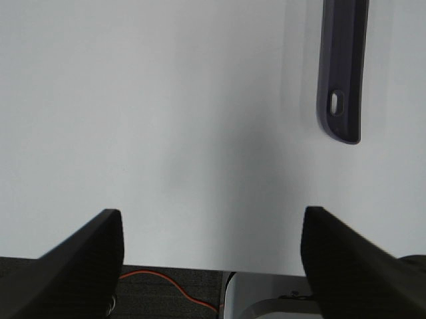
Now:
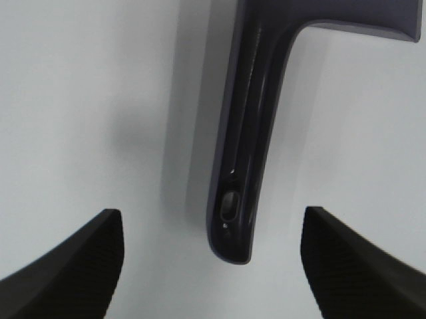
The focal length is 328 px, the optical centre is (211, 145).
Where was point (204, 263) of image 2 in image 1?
[317, 160]
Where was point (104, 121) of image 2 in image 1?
[241, 43]
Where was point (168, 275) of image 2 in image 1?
[289, 169]
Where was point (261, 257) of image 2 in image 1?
[366, 156]
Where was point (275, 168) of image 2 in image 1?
[370, 76]
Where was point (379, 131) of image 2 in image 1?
out of view
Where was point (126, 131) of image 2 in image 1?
[255, 50]
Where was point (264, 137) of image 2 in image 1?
[360, 49]
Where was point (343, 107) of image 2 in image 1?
[418, 25]
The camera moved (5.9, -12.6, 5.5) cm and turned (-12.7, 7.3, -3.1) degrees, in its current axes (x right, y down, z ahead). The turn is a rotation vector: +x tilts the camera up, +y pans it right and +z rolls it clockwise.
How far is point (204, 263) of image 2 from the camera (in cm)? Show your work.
In image 1: (317, 160)
Lens distortion: small
With the camera's turn undone = (317, 160) rotated by (12.7, -7.3, 3.1) degrees = (274, 92)
Parallax in y = 92 − 263 = -171 px
Pixels from centre = 92 − 145 = -53 px
Depth = (focal length × move down − pixels from centre × move ahead) ÷ parallax = (328 × (-12.6) − (-53) × 5.5) ÷ (-171) = (-4132.8 − (-291.5)) ÷ (-171) = -3841.3 ÷ (-171) = 22.5 cm
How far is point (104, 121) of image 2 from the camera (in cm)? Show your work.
In image 1: (241, 43)
Lens distortion: small
With the camera's turn undone = (241, 43) rotated by (12.7, -7.3, 3.1) degrees = (208, -43)
Parallax in y = -43 − 121 = -164 px
Pixels from centre = -43 − 145 = -188 px
Depth = (focal length × move down − pixels from centre × move ahead) ÷ parallax = (328 × (-12.6) − (-188) × 5.5) ÷ (-164) = (-4132.8 − (-1034)) ÷ (-164) = -3098.8 ÷ (-164) = 18.9 cm
